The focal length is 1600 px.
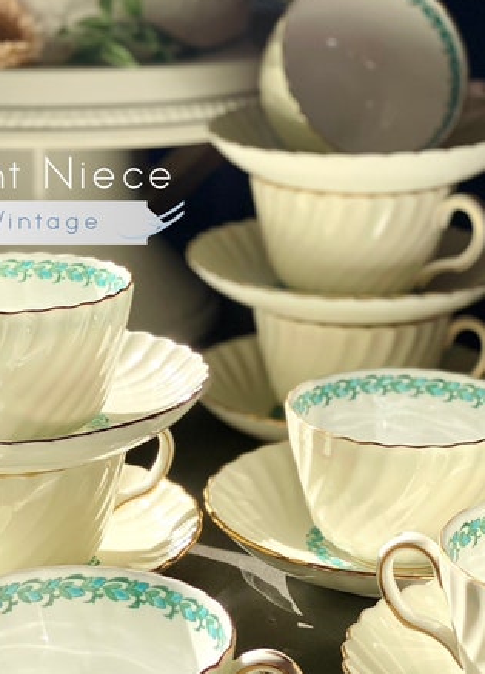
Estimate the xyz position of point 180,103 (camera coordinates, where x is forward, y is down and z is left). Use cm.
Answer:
(90, -13, 3)

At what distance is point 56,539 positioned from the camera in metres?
0.62

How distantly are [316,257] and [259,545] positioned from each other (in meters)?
0.22

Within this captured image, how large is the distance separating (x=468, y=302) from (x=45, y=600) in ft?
1.23

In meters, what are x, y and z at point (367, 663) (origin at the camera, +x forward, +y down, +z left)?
(0.56, 0.12, -0.04)

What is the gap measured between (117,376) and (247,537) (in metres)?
0.09

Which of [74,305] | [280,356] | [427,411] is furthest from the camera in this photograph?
[280,356]

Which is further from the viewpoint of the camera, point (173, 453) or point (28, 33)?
point (28, 33)

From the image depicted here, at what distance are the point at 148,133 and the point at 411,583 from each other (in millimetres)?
332

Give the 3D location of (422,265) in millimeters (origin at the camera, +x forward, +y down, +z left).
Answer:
(850, -38, -96)

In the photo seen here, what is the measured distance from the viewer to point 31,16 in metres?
0.92

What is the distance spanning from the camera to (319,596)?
0.69 m

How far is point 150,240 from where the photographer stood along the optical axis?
78 cm

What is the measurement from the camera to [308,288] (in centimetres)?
85

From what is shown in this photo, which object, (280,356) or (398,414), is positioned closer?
(398,414)

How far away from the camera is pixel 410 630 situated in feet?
1.95

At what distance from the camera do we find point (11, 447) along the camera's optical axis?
0.56 m

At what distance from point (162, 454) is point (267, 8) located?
49 cm

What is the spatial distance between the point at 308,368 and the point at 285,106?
0.48ft

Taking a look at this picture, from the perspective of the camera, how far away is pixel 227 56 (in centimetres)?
96

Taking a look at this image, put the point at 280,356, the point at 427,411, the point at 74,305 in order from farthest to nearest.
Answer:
the point at 280,356 → the point at 427,411 → the point at 74,305

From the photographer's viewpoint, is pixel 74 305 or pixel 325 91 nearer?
pixel 74 305

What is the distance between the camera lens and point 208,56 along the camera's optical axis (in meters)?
0.96
